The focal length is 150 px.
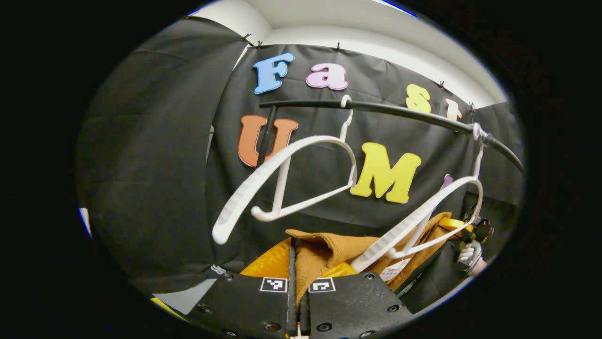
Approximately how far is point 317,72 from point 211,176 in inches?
33.57

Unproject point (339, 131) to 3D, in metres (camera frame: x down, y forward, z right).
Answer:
(-0.204, 0.630, 0.155)

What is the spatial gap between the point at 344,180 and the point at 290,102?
1.516 ft

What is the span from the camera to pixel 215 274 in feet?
2.483

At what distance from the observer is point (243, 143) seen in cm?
69.8

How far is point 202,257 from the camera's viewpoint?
679 millimetres

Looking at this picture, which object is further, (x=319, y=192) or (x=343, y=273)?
(x=319, y=192)

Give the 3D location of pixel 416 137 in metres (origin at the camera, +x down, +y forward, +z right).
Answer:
(-0.194, 0.569, 0.548)

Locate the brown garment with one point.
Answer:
(329,252)

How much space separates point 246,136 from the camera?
2.266 ft

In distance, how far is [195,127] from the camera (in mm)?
557

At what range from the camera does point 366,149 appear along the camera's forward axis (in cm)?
60.6

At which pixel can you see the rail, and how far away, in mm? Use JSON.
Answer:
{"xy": [400, 113], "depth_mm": 162}

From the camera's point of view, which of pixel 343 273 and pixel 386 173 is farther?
pixel 386 173

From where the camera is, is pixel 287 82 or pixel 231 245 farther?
pixel 231 245

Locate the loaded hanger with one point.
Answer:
[423, 221]

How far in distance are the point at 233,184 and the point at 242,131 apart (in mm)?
315

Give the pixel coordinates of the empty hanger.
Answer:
(291,179)

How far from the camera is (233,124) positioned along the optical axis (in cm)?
68.3

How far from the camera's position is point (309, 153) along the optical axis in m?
0.646

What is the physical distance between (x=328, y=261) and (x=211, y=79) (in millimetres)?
894
